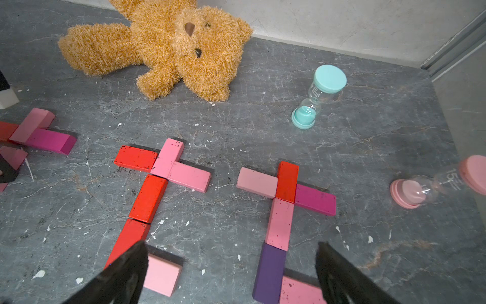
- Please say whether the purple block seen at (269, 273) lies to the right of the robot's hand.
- yes
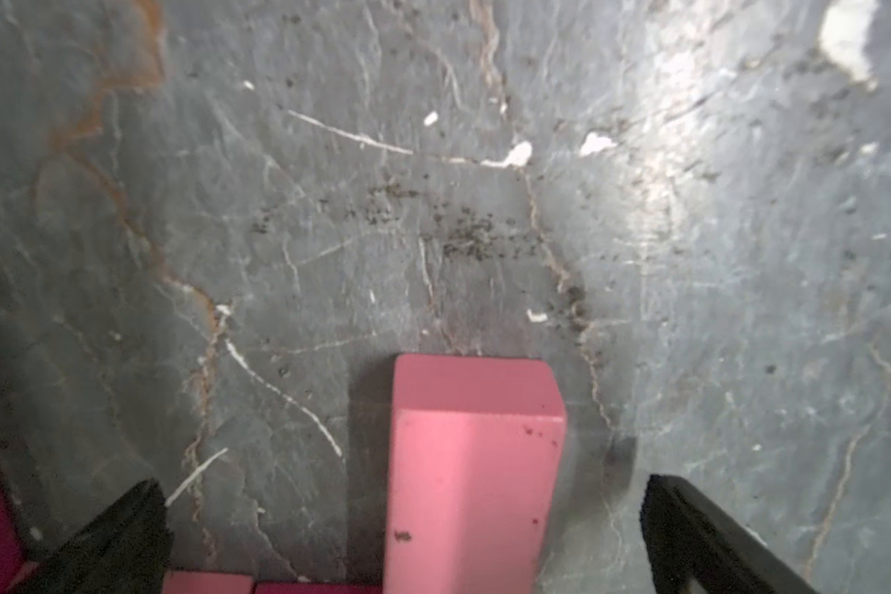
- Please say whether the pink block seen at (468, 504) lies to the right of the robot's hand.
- yes
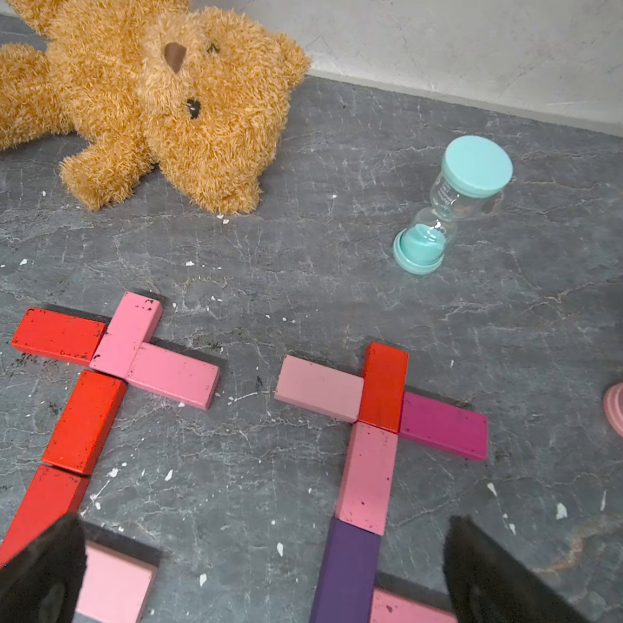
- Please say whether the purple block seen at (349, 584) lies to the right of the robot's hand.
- yes
